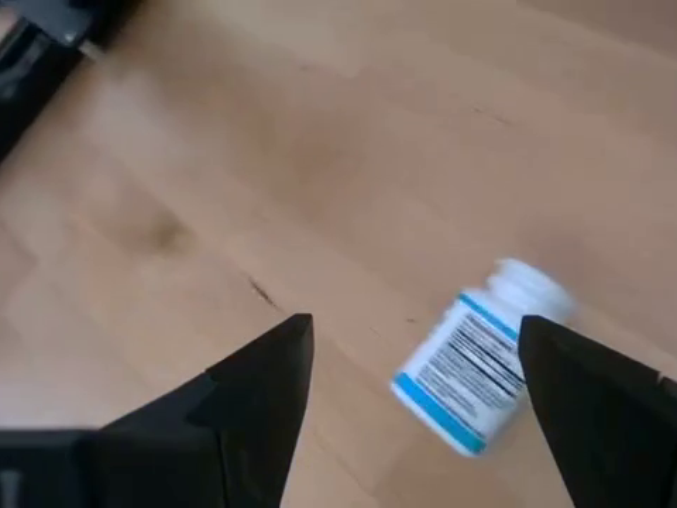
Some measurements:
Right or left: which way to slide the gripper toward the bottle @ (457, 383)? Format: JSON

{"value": "right"}

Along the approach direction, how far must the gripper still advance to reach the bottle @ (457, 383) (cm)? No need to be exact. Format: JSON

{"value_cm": 8}

